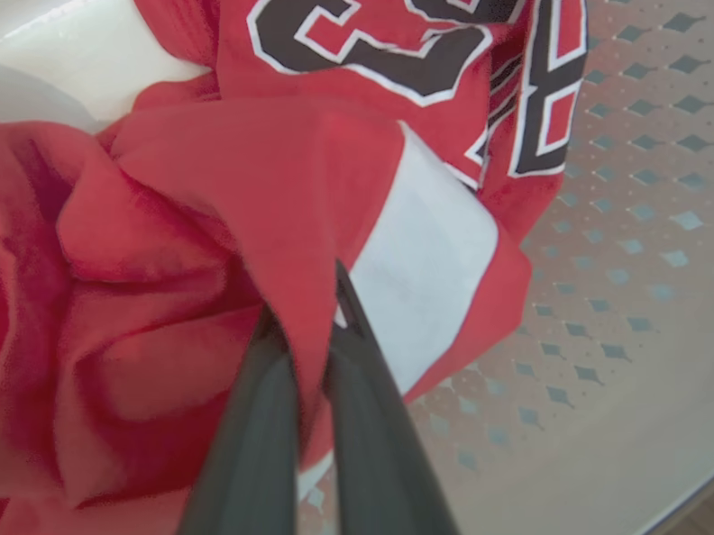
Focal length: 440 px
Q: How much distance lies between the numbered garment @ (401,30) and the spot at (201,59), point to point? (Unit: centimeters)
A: 8 centimeters
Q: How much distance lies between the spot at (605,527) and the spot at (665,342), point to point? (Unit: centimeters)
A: 6 centimeters
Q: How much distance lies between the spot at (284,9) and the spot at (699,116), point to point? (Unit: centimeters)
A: 13 centimeters
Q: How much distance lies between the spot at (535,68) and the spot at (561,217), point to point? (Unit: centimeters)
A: 7 centimeters
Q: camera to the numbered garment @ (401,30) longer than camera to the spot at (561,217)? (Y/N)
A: N
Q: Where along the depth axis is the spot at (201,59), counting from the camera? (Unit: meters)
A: 0.17 meters
